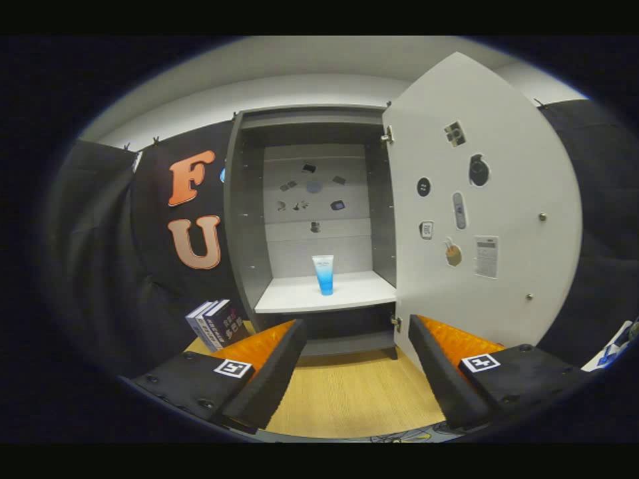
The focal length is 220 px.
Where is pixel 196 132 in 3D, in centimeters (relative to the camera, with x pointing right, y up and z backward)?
(-63.8, 60.1, -82.4)

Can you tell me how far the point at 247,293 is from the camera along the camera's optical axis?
473 mm

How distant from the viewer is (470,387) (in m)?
0.049

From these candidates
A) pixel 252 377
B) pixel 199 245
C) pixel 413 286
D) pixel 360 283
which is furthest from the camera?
pixel 199 245

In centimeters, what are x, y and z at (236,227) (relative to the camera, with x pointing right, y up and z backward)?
(-19.2, 3.2, -47.8)

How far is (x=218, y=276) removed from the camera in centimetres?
90.9

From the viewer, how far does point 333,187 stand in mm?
734

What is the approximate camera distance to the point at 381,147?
22.70 inches

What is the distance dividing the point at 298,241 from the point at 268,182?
0.256 m

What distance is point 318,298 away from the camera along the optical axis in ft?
1.787

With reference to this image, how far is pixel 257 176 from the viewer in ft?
2.095

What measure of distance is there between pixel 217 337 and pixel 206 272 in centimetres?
43.2

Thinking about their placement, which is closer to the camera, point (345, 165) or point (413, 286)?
point (413, 286)

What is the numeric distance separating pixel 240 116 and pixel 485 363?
2.129 ft

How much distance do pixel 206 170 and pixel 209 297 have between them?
659mm

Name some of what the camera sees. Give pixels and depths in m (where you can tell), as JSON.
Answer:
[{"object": "books", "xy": [216, 323], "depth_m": 0.564}, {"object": "wooden floor", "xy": [349, 399]}, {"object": "white shelf", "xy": [298, 295], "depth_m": 0.572}, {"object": "door", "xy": [482, 200]}, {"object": "cabinet", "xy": [316, 219], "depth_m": 0.743}]

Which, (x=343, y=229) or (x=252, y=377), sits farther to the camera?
(x=343, y=229)

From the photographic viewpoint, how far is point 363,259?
30.13 inches
